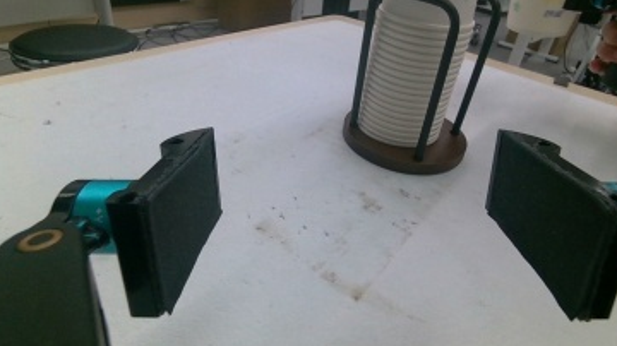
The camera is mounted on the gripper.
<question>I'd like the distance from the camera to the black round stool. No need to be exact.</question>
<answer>approx. 39 inches</answer>
